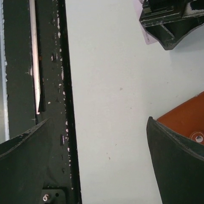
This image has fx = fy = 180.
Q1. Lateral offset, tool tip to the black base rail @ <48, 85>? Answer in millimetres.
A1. left by 97

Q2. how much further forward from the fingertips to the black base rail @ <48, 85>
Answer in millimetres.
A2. 157

